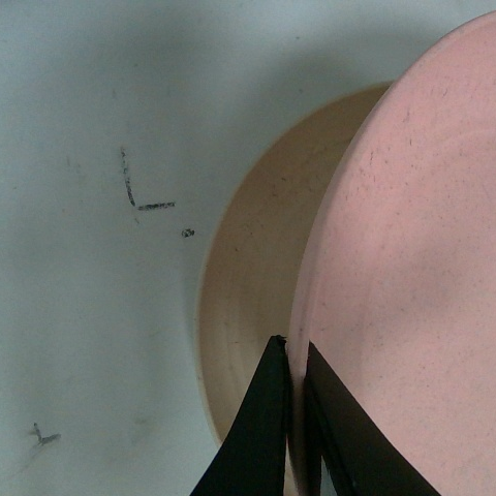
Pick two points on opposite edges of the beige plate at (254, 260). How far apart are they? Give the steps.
Physical size ~ 13.2 cm
Edge pixels: (204, 398), (323, 108)
Size in pixels = sqrt((323 - 204)**2 + (398 - 108)**2) = 313 px
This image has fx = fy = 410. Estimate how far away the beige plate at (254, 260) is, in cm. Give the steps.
Depth = focal length * physical size / size in pixels = 410 * 13.2 / 313 = 17.3 cm
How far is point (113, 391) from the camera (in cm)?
17.8
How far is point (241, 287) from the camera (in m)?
0.174
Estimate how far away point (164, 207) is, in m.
0.189
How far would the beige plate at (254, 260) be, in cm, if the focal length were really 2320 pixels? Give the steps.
Depth = focal length * physical size / size in pixels = 2320 * 13.2 / 313 = 97.8 cm
